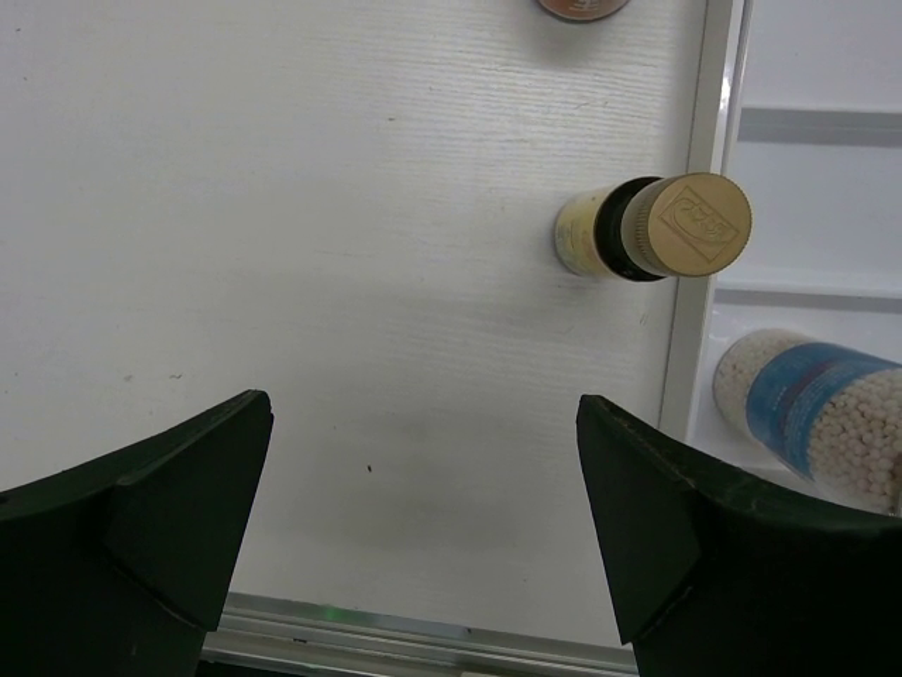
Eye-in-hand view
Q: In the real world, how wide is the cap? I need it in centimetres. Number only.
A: 3.3
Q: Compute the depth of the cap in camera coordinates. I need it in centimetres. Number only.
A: 14.7
